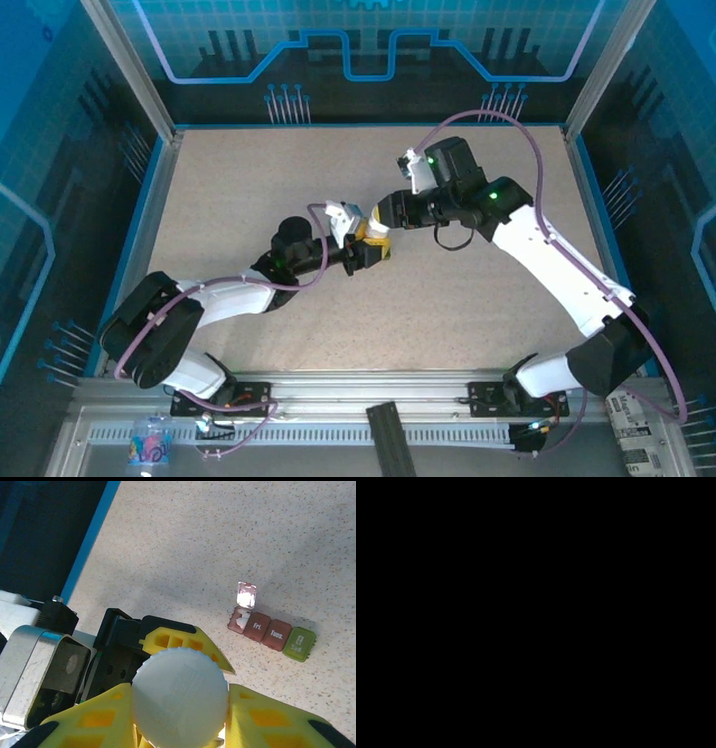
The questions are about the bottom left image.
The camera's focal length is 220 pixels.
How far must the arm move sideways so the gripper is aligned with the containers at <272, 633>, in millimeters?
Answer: Right 126 millimeters
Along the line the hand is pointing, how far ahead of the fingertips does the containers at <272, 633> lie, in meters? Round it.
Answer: About 0.19 meters
